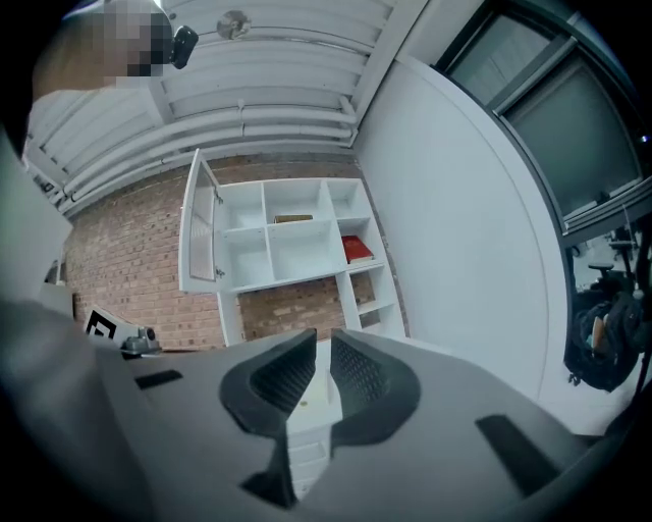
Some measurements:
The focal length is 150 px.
Q: Estimate the true distance between the point at 390,195 and the cabinet door at pixel 201,232. In metres, please. Number only.
A: 1.331
Q: The cabinet door at pixel 201,232 nearer to the lens than the point at 301,193? Write 1 for yes and 0 for no.
A: 1
Q: Distance, the point at 301,193 to the point at 385,232, in metres? Number only.
A: 0.819
Q: How long would a straight line from the point at 326,267 to the point at 425,301 be, in metres? Number only.
A: 0.770
